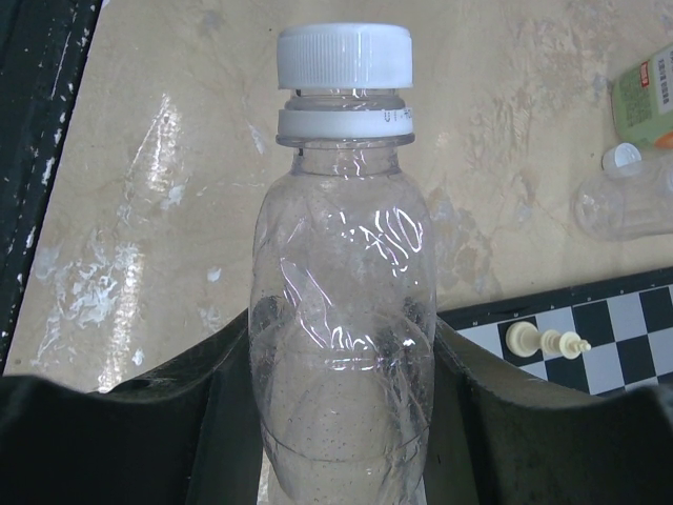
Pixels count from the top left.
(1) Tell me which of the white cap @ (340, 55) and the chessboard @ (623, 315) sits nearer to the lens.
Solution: Looks like the white cap.
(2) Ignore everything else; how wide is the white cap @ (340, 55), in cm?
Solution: I'd put it at 1.2 centimeters.
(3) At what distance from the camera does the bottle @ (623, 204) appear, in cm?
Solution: I'd estimate 37.0 centimeters.
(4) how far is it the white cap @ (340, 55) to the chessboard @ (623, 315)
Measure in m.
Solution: 0.359 meters or so.
